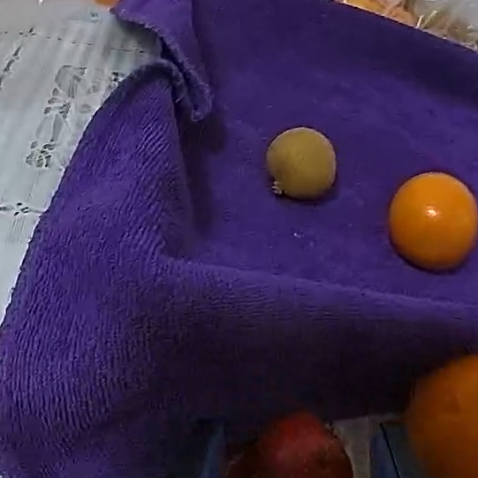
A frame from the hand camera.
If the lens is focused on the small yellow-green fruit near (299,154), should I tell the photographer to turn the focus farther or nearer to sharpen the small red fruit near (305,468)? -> nearer
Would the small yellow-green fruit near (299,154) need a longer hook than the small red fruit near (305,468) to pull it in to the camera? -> yes
